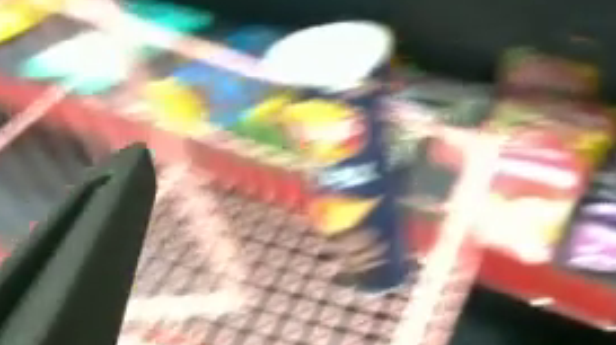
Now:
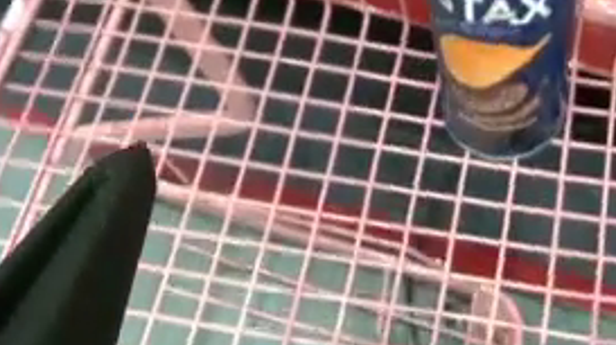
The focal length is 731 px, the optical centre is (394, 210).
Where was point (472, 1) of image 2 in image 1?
[321, 173]
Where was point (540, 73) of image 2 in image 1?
[379, 226]
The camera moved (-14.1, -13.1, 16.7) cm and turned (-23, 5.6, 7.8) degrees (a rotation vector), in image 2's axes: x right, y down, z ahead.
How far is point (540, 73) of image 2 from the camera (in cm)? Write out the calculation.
Same point in image 1: (379, 226)
Lens distortion: small
Corrected for the turn = (379, 226) rotated by (23, -5.6, -7.8) degrees = (284, -74)
Disparity in x = 284 - 540 = -256 px
Pixels from centre = 284 - 394 = -110 px
Depth = (focal length * move right - pixels from centre * move ahead) / disparity = (731 * (-14.1) - (-110) * 16.7) / (-256) = (-10307.1 - (-1837)) / (-256) = -8470.1 / (-256) = 33.1 cm
